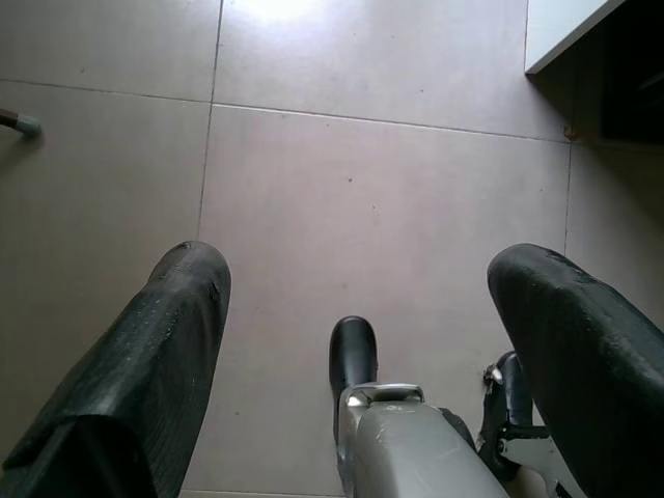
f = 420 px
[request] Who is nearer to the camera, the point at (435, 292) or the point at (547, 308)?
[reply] the point at (547, 308)
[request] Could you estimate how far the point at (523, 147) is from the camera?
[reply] approximately 26.6 inches
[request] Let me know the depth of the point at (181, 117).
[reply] approximately 25.4 inches
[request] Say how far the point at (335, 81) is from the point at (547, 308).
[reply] approximately 25.5 inches
